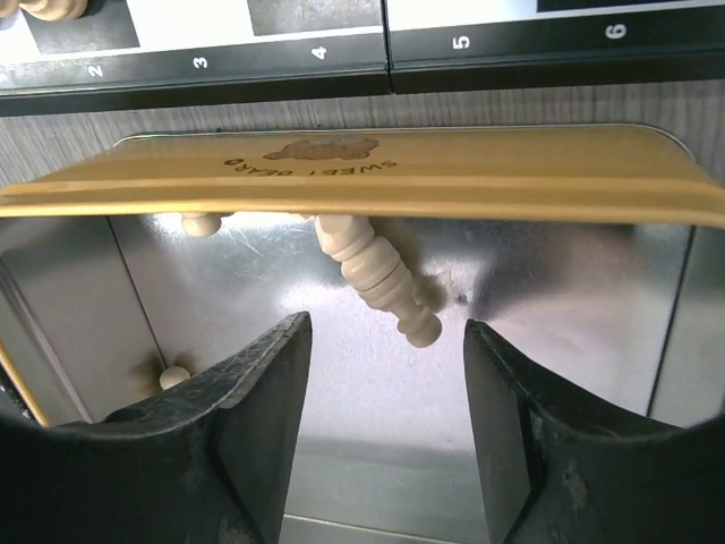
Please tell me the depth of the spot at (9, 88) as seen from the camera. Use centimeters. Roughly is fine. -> 15 centimeters.
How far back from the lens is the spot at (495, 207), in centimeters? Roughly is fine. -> 8 centimeters.
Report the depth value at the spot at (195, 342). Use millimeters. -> 196 millimeters.
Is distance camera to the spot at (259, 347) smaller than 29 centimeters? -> Yes.
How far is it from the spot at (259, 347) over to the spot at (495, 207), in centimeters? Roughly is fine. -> 6 centimeters.
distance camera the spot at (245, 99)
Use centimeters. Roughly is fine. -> 13 centimeters.
